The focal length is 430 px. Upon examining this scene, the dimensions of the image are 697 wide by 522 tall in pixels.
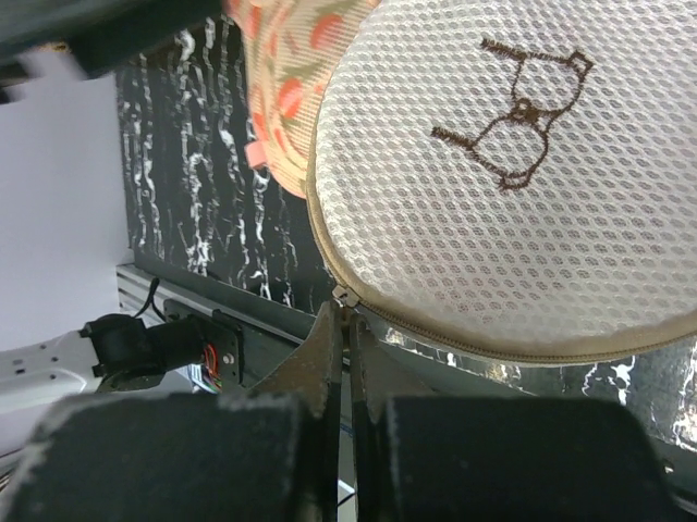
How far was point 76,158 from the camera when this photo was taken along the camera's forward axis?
2.258 ft

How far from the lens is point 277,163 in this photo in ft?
1.215

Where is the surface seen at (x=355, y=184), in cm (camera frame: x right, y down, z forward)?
(0.1, -2.7, 14.3)

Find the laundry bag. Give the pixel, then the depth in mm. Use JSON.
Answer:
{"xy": [512, 185], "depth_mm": 131}

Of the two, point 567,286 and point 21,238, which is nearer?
point 567,286

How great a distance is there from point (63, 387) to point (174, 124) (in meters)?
0.342

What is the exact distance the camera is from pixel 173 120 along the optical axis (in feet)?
1.833

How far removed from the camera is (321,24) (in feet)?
0.966

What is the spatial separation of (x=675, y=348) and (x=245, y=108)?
1.381 feet

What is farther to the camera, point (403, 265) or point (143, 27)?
point (143, 27)

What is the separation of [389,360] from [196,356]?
52.2 centimetres

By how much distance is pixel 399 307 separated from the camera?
12.9cm

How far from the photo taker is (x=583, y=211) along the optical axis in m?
0.126

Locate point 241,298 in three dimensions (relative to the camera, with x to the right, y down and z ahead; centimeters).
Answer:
(-13.4, 4.0, 51.3)

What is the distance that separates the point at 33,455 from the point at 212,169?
520 millimetres

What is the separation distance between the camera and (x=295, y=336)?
0.458 metres

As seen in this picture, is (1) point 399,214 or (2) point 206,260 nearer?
(1) point 399,214

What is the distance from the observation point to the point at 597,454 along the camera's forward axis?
0.100ft
